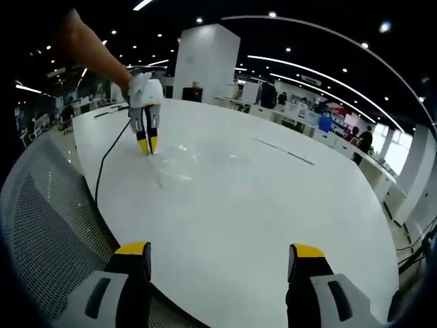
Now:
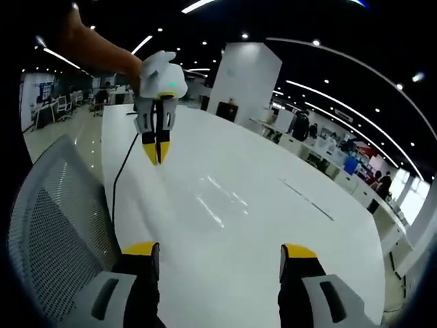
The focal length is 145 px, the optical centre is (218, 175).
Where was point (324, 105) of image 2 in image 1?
[290, 73]
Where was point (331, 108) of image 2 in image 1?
[297, 75]
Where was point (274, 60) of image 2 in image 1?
[231, 38]
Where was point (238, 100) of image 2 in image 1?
[202, 82]
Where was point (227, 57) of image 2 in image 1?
[184, 44]
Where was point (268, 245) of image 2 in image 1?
[251, 193]
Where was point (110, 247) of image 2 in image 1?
[97, 227]
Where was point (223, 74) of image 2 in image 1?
[183, 61]
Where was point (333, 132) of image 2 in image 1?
[303, 98]
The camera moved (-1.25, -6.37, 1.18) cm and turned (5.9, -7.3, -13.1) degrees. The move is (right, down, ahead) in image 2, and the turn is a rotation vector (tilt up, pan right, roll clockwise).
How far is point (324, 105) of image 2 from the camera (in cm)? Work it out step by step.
Same point in image 1: (290, 73)
Lens distortion: too large to triangulate
Depth by eye ≈ 361.4 cm
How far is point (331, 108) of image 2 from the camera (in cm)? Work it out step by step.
Same point in image 1: (297, 75)
Lens distortion: too large to triangulate
Depth by eye ≈ 346.4 cm
